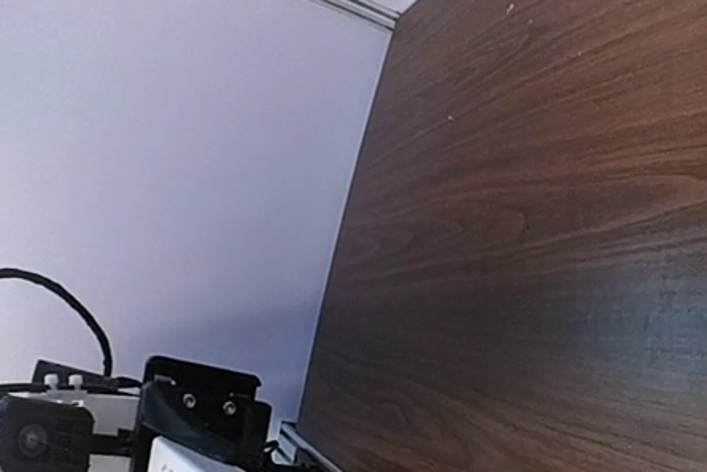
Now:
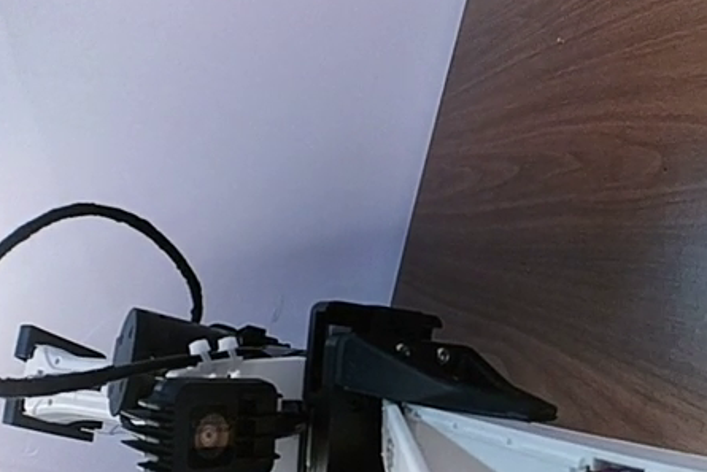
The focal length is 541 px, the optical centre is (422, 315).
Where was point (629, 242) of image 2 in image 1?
[499, 294]
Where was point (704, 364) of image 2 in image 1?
[560, 392]
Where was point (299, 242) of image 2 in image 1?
[223, 309]
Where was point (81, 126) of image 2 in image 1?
[25, 195]
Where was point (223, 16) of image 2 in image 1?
[156, 96]
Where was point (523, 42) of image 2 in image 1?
[421, 120]
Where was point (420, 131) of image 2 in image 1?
[334, 204]
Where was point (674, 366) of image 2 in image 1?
[536, 397]
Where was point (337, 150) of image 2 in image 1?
[258, 223]
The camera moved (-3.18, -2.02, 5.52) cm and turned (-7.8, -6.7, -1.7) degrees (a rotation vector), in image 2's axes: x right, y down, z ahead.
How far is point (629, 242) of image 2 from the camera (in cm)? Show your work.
Match in image 1: (499, 294)
Lens distortion: too large to triangulate
Depth ~ 35.2 cm
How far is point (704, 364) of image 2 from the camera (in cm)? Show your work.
Match in image 1: (560, 392)
Lens distortion: too large to triangulate
Depth ~ 27.9 cm
